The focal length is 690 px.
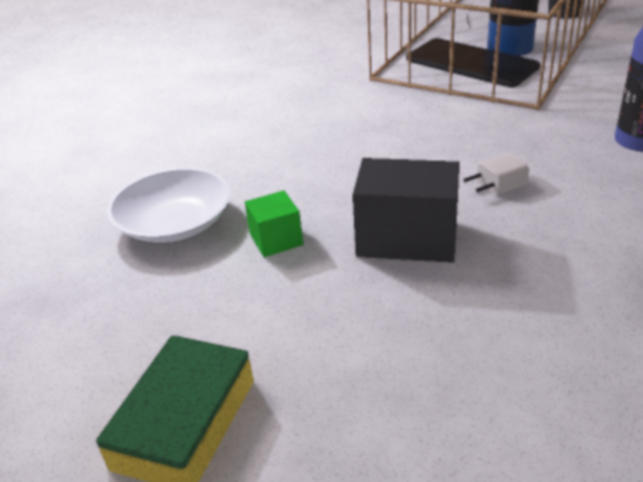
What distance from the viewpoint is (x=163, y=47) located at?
3.129 feet

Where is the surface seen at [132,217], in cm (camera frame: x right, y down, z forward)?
(-16.6, -2.1, 61.4)

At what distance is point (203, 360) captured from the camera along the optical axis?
1.448 feet

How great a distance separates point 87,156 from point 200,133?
0.12 metres

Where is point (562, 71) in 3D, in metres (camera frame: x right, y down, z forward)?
(0.288, -0.203, 0.802)

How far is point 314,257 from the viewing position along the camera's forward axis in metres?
0.56

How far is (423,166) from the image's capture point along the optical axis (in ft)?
1.79

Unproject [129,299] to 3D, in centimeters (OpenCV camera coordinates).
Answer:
(-14.8, 4.5, 53.9)

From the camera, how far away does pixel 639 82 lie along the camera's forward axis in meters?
0.62

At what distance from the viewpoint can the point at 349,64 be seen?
86.8 centimetres

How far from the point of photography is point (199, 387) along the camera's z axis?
424 millimetres

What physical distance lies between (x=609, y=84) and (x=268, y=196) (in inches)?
17.79

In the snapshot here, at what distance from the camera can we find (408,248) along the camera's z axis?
544mm

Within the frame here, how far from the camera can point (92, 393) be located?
0.47 m
